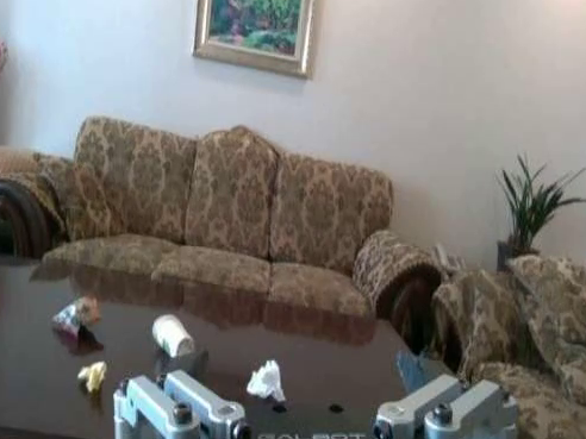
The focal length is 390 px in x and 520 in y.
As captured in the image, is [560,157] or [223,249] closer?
[223,249]

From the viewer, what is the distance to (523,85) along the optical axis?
2.812m

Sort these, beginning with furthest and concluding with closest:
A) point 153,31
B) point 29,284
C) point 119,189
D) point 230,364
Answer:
point 153,31 > point 119,189 > point 29,284 > point 230,364

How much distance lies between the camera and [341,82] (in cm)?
277.0

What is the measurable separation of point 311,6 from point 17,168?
202.4 cm

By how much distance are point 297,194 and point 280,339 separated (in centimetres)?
135.0

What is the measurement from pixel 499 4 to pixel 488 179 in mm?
911

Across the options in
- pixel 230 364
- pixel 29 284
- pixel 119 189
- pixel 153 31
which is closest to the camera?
pixel 230 364

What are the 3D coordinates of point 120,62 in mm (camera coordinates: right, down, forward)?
(-1215, -832, 2700)

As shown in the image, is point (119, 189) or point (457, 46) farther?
point (457, 46)

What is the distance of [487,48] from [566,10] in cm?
57.1

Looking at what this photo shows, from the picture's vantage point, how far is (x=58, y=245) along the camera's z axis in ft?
6.314

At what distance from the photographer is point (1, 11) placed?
2639 millimetres

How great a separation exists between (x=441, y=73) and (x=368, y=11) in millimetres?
610

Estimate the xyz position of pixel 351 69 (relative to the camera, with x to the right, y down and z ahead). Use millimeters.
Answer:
(414, -794, 2764)

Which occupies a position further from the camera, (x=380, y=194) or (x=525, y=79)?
(x=525, y=79)

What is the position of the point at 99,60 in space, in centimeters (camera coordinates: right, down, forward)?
(-136.6, -84.5, 269.2)

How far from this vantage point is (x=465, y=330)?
1.661 metres

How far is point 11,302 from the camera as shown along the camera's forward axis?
1089 mm

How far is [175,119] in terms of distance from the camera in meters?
2.747

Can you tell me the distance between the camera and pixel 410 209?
2.844 m

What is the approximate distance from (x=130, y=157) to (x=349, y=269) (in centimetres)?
149.7

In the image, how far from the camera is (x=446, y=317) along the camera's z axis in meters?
1.819
